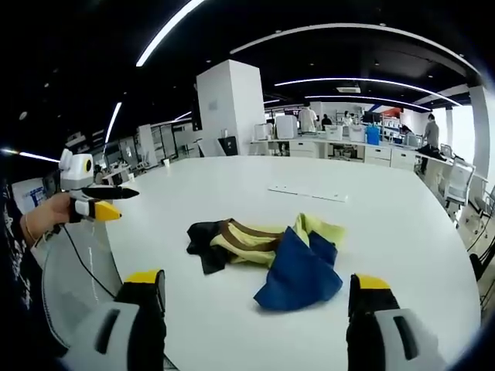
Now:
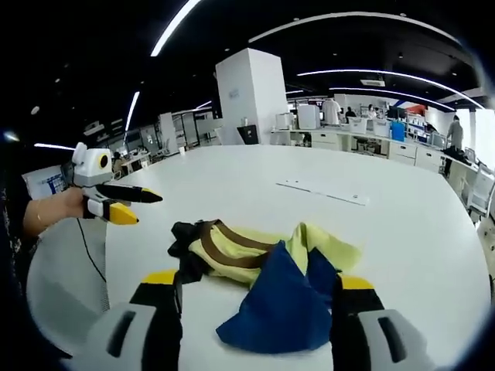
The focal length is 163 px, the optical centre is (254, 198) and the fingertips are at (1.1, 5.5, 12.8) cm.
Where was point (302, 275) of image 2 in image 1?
[308, 248]
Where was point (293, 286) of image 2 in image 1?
[305, 256]
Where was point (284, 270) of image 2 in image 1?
[295, 246]
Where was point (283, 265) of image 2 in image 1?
[294, 243]
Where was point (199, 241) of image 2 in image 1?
[221, 236]
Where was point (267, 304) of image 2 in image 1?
[287, 273]
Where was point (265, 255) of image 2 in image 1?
[276, 241]
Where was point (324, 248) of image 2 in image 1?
[319, 230]
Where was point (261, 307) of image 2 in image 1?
[283, 276]
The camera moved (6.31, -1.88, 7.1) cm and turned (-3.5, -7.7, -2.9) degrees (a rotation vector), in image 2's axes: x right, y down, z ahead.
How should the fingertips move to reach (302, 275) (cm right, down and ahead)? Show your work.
Same point in image 1: (308, 248)
Lens distortion: too large to triangulate
Depth ~ 17.6 cm
Right of the camera ~ 5.8 cm
Down from the camera ~ 9.4 cm
Offset = (right, down, depth) - fingertips = (5.8, 9.4, 17.6) - (1.1, 5.5, 12.8) = (4.7, 3.9, 4.8) cm
Would the fingertips close on that exact spot? no
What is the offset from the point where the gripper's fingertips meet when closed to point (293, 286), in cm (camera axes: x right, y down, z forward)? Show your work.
Same point in image 1: (305, 256)
Lens distortion: too large to triangulate
Depth ~ 17.0 cm
Right of the camera ~ 4.6 cm
Down from the camera ~ 10.5 cm
Offset = (right, down, depth) - fingertips = (4.6, 10.5, 17.0) - (1.1, 5.5, 12.8) = (3.5, 5.0, 4.2) cm
Would the fingertips close on that exact spot? no
